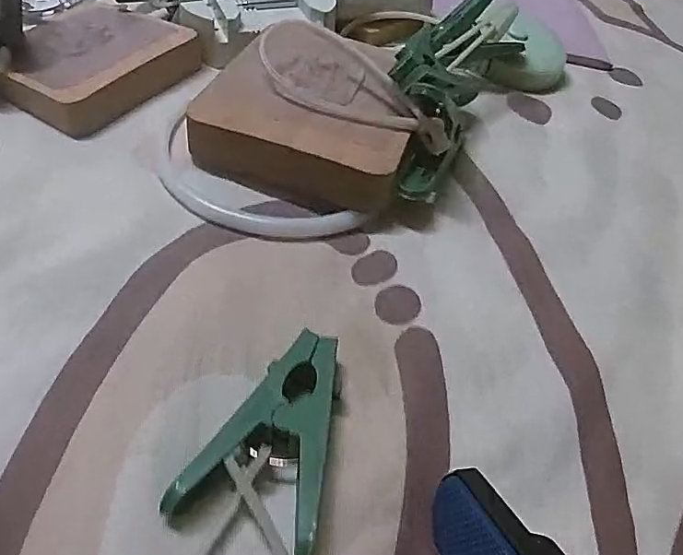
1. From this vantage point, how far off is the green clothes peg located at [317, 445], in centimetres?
11.0
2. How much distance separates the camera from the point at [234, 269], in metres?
0.144
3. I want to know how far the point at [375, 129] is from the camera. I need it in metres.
0.159
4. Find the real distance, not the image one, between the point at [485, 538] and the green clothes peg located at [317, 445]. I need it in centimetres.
3.9
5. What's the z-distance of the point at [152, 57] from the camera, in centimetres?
18.2
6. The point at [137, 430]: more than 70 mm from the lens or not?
yes
